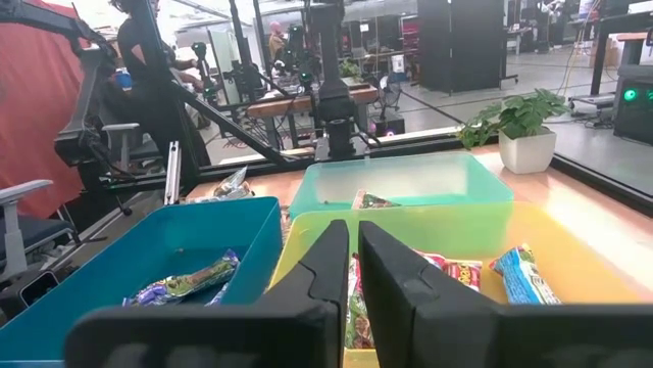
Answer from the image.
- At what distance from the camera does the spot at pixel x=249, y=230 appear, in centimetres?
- Somewhere near 45.5 cm.
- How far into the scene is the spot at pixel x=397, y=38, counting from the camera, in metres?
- About 4.064 m.
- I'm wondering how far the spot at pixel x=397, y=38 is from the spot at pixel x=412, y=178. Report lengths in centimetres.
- It's about 402.2 cm.
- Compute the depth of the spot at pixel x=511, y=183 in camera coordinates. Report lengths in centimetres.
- Depth: 53.8 cm.
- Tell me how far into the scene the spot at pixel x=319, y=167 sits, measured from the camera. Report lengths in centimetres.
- That's 55.2 cm.
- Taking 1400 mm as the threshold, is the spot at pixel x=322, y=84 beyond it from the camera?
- no
